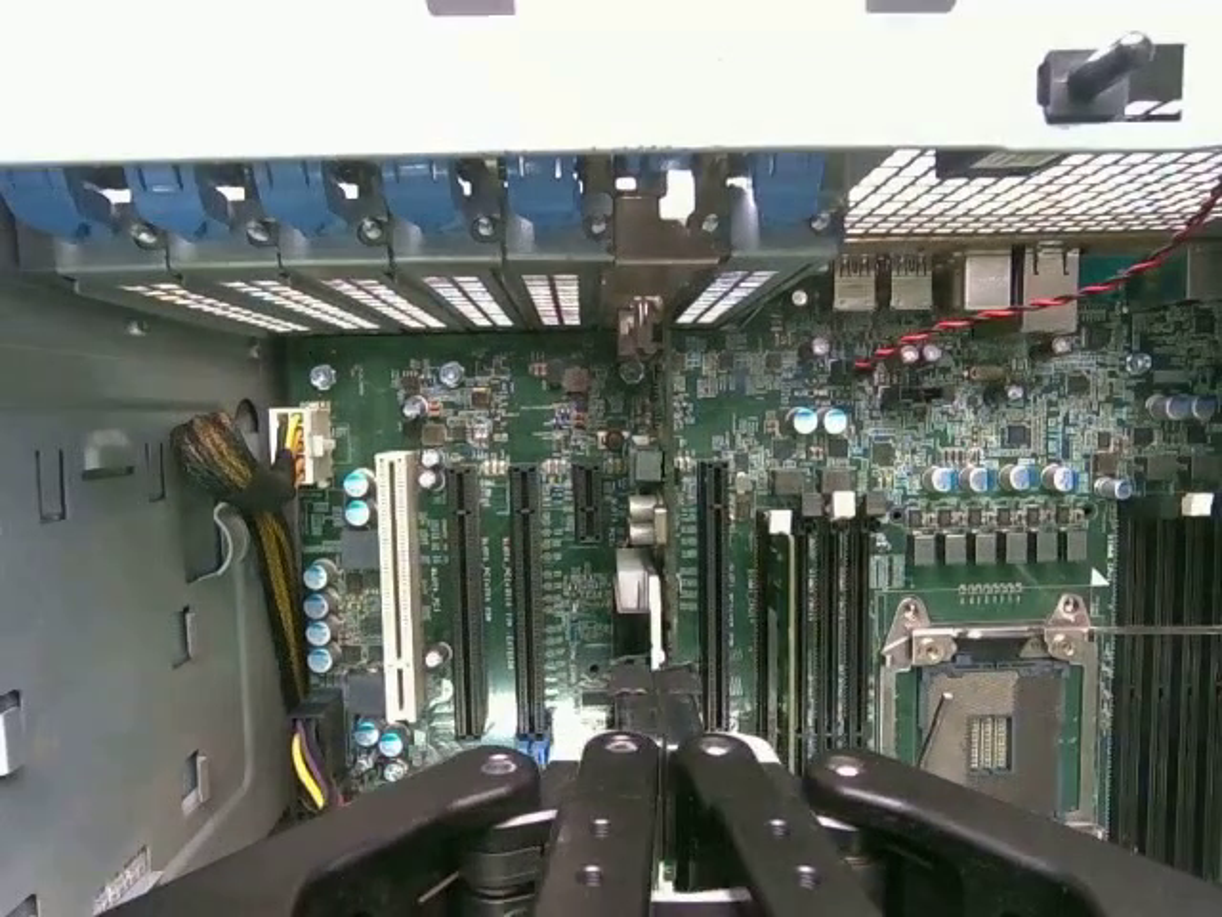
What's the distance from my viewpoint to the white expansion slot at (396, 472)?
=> 23.1 centimetres.
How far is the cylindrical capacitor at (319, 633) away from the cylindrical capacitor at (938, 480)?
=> 20.5 centimetres.
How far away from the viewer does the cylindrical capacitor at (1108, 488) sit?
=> 25.1 centimetres.
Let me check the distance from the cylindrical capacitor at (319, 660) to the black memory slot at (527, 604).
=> 6.9 centimetres.
